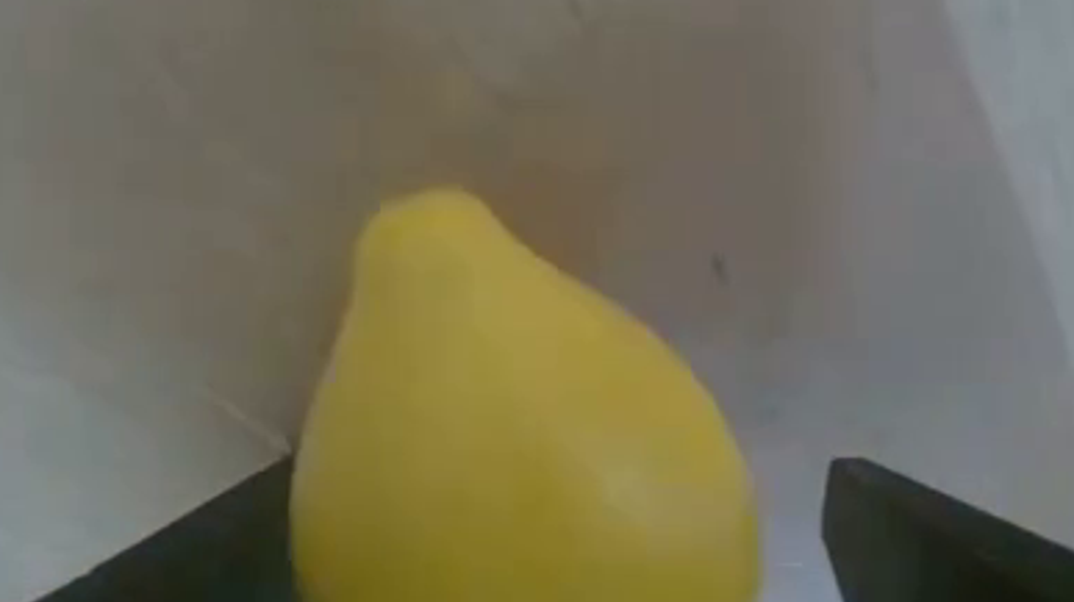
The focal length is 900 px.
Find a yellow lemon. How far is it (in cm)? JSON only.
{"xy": [514, 517], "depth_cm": 7.3}
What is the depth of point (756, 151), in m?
0.089
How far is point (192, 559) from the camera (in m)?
0.072
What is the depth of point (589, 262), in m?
0.093
